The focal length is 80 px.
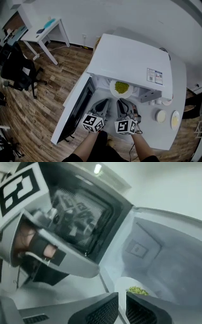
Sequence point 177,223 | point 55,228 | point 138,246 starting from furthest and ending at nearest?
1. point 138,246
2. point 55,228
3. point 177,223

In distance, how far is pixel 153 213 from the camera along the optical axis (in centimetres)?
15.2

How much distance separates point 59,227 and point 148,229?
0.26 metres

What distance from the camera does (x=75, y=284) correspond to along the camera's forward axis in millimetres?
203

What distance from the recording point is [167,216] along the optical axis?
0.12m

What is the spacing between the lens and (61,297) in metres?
0.15

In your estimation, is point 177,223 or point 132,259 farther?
point 132,259

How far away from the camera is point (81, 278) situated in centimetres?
23.1

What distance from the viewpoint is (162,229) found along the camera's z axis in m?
0.13

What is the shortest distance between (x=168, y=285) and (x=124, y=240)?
0.950ft

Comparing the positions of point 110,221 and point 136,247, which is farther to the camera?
point 136,247

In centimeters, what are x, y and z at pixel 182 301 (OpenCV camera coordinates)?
(30.4, 22.1, 15.7)

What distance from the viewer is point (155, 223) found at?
0.473ft

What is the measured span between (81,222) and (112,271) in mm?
172

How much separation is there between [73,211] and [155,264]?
1.340ft

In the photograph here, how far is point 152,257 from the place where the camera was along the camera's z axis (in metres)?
0.34

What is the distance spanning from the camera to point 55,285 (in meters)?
0.17

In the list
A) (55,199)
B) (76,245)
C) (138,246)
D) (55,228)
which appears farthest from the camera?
(138,246)

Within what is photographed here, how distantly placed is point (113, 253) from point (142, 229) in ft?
0.41

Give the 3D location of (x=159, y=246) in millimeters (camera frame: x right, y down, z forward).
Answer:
(274, 11, 313)

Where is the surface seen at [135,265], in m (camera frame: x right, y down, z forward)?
(0.156, 0.102, 0.335)

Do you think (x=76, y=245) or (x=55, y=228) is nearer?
(x=55, y=228)

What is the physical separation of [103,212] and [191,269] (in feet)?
1.26
